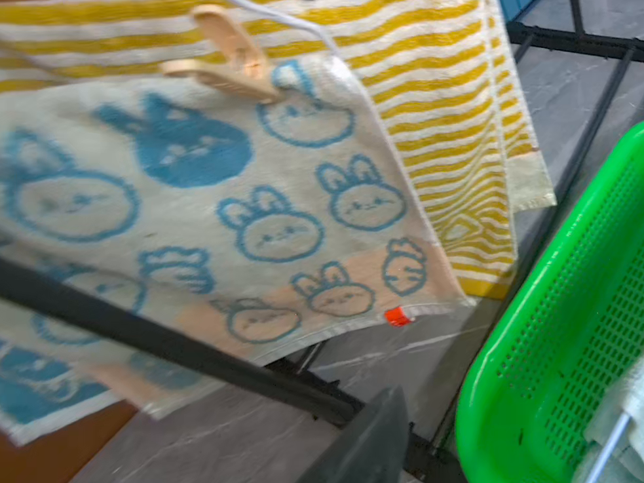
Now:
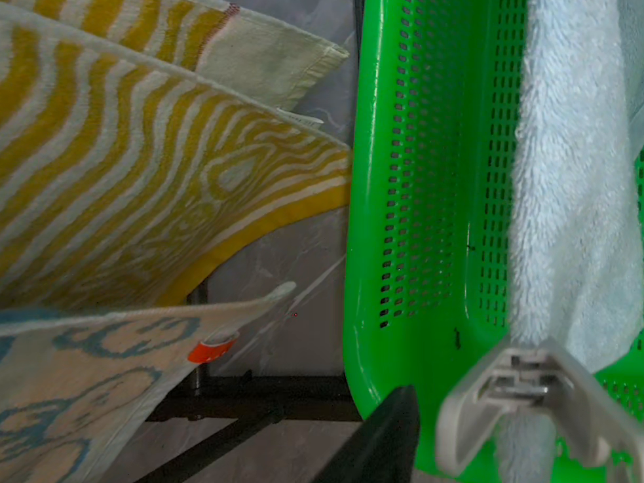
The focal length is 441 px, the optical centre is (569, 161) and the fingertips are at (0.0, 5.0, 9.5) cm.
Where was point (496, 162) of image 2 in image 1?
[607, 321]
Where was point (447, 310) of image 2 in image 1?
[525, 409]
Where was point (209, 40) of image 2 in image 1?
[516, 156]
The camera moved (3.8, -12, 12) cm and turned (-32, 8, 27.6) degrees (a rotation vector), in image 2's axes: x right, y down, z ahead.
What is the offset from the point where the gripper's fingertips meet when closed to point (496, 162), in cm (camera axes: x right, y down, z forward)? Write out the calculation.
Match in image 1: (607, 321)
Lens distortion: small, but non-square pixels can throw off triangulation
Depth ≈ 34.8 cm
Right of the camera = (x − centre x) × depth ÷ focal length = (496 − 569) × 34.8 ÷ 441 = -5.8 cm
Down from the camera = (y − centre y) × depth ÷ focal length = (162 − 161) × 34.8 ÷ 441 = 0.1 cm
Offset = (right, down, depth) − fingertips = (-5.8, 0.1, 34.8) − (0.0, 5.0, 9.5) = (-5.8, -4.9, 25.3) cm
Would the fingertips close on that exact spot? no
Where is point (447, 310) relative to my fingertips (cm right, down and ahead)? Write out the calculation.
Match in image 1: (525, 409)
Lens distortion: small
With the camera's turn undone = (525, 409) rotated by (32, -8, -27.6) degrees = (524, 157)
Parallax in y = 157 − 310 = -153 px
Pixels from centre = 157 − 161 = -4 px
Depth = (focal length × move down − pixels from centre × move ahead) ÷ parallax = (441 × (-12) − (-4) × 12) ÷ (-153) = (-5292 − (-48)) ÷ (-153) = -5244 ÷ (-153) = 34.3 cm
Right of the camera ≈ -9.4 cm
Down from the camera ≈ 10.8 cm
Offset = (right, down, depth) − fingertips = (-9.4, 10.8, 34.3) − (0.0, 5.0, 9.5) = (-9.4, 5.8, 24.8) cm
Would the fingertips close on that exact spot? no
